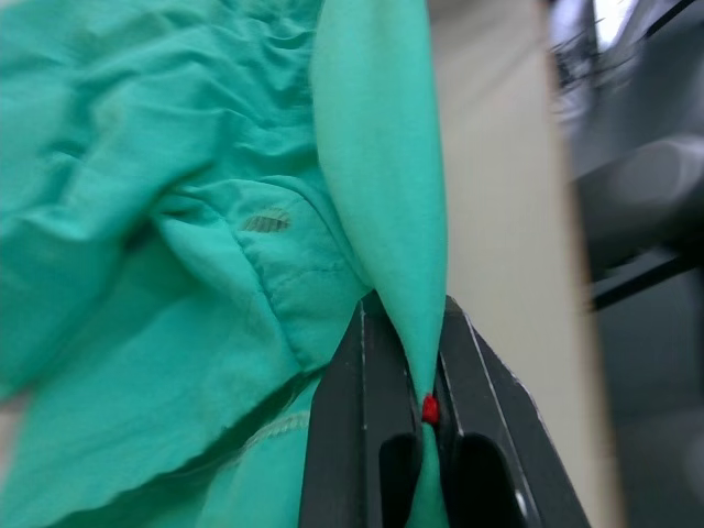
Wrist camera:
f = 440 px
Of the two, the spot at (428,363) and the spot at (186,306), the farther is the spot at (186,306).
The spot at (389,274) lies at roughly 7 cm from the camera.
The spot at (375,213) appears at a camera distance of 8 cm.
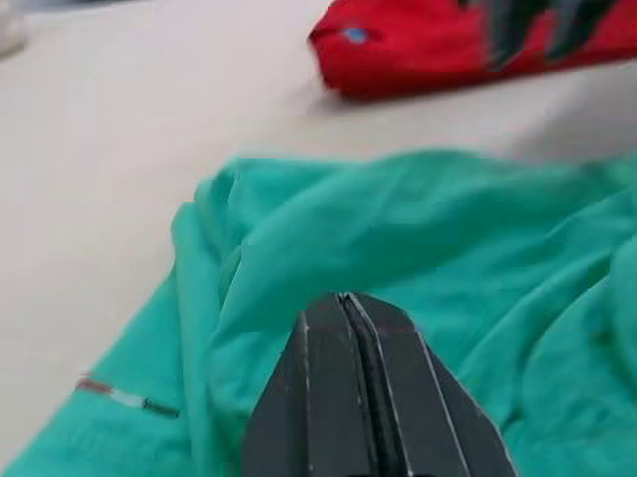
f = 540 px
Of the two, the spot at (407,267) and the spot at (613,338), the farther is the spot at (407,267).
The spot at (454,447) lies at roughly 6 cm from the camera.
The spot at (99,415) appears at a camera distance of 12 cm.
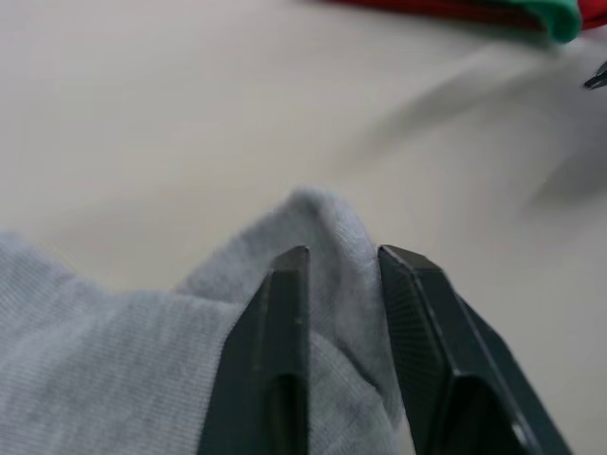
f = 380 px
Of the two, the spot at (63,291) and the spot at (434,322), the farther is the spot at (63,291).
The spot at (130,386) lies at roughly 8 cm from the camera.
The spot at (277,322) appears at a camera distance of 6 cm.
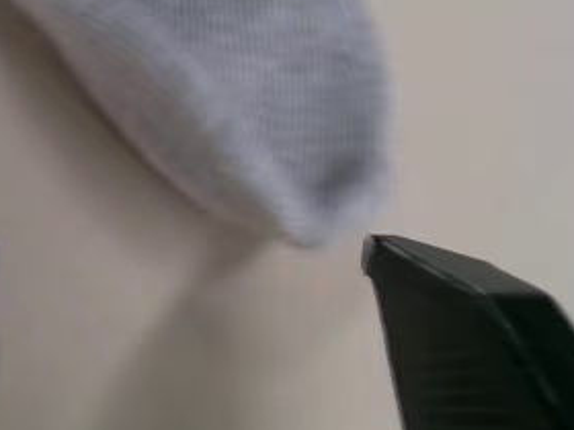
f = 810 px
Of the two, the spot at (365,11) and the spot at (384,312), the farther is the spot at (365,11).
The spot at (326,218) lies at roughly 12 cm from the camera.
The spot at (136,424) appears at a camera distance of 10 cm.
